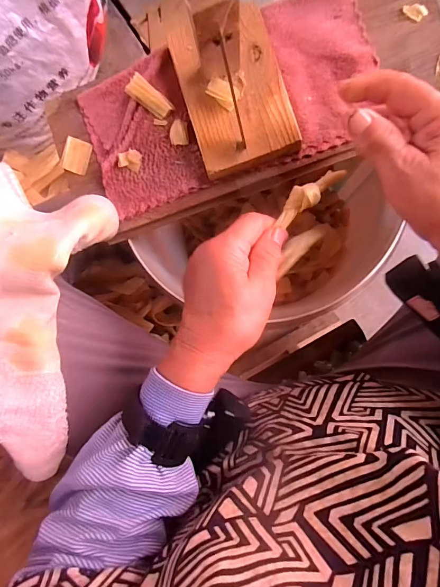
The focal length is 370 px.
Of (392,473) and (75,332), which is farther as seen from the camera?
(75,332)

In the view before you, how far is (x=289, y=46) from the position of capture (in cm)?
34.5

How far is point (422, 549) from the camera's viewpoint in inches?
6.90

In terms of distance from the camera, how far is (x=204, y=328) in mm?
260

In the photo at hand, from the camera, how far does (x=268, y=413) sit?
33.4 centimetres

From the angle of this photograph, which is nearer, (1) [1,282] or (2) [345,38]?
(1) [1,282]

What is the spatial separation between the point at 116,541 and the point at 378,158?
316 millimetres

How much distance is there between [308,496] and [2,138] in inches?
26.31

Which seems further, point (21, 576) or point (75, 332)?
point (75, 332)

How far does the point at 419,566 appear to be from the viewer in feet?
0.564

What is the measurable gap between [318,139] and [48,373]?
313 millimetres

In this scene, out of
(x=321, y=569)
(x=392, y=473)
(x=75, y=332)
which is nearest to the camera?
(x=321, y=569)

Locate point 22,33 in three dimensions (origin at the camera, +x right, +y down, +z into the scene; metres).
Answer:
(-0.258, -0.339, 0.481)

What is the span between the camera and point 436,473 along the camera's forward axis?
190 mm

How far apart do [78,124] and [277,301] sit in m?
0.337

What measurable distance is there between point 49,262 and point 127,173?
0.462ft

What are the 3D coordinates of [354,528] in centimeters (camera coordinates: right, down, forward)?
(7.7, 13.4, 21.1)

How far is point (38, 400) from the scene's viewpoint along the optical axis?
0.298 m

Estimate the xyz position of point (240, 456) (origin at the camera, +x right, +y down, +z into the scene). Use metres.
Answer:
(0.017, 0.135, 0.304)

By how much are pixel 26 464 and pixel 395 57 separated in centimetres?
48.4

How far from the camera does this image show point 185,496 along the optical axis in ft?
0.901

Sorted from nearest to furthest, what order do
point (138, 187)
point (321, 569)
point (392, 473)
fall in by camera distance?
1. point (321, 569)
2. point (392, 473)
3. point (138, 187)

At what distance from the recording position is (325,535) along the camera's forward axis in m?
0.214
